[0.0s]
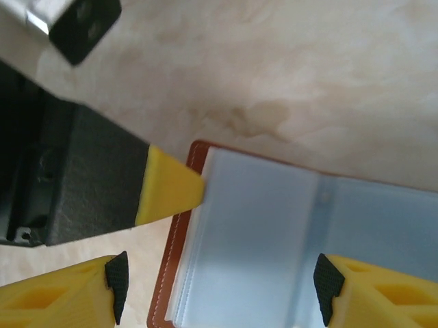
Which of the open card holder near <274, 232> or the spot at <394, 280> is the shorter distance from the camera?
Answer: the spot at <394, 280>
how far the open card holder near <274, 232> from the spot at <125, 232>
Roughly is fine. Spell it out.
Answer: twelve centimetres
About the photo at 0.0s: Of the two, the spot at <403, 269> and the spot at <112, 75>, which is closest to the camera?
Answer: the spot at <403, 269>
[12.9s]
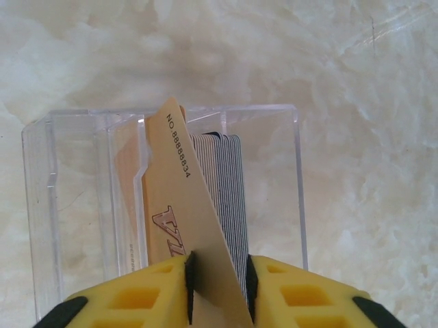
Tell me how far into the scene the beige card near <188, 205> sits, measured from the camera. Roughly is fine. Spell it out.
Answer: eleven centimetres
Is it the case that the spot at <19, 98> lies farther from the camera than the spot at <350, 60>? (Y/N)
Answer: N
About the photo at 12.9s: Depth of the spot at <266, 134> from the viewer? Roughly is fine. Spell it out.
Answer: nineteen centimetres
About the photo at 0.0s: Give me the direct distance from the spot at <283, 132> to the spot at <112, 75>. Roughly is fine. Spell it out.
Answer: seventeen centimetres
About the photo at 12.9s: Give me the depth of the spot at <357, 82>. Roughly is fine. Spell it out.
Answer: twenty-three centimetres
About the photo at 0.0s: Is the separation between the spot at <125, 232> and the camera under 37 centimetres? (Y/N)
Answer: Y
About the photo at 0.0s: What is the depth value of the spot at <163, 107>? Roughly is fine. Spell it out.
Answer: twenty-one centimetres
